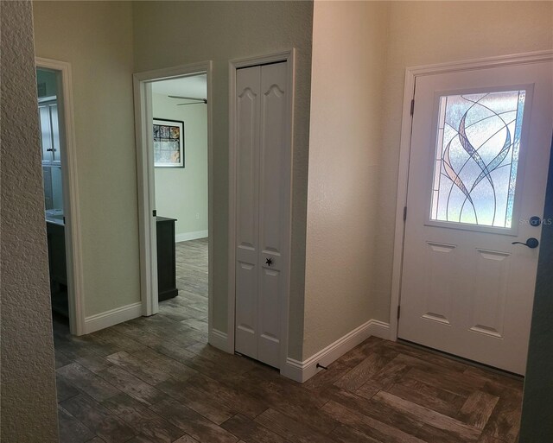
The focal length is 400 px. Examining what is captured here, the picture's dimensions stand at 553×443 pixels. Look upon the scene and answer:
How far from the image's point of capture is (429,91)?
2900 millimetres

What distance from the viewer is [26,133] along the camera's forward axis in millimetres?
715

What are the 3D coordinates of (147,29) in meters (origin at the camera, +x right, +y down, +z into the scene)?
(-1.05, -1.56, 3.28)

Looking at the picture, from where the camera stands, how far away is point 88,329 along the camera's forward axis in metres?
3.30

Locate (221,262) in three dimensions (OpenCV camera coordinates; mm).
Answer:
(-409, 309, 2998)

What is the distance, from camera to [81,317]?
326 centimetres

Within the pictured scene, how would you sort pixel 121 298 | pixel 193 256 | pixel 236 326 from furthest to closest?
pixel 193 256, pixel 121 298, pixel 236 326

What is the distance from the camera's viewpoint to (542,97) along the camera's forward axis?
8.17 ft

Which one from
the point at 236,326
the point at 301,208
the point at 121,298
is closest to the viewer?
the point at 301,208

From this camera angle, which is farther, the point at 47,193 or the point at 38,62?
the point at 47,193

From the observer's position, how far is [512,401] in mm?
2469

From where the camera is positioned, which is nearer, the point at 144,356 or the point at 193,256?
the point at 144,356

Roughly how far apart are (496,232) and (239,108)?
193 cm

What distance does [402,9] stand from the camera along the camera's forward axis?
2.96 meters

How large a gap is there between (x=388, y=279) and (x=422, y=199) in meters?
0.70

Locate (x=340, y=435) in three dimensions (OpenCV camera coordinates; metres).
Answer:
(0.34, 1.14, 2.13)

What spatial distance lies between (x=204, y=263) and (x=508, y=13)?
14.4 ft

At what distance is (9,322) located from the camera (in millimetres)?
723

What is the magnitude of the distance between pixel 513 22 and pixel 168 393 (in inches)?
125

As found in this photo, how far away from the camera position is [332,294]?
2857mm

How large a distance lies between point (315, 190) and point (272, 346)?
112cm

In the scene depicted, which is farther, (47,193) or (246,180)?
(47,193)

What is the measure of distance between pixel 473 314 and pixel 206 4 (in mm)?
2922
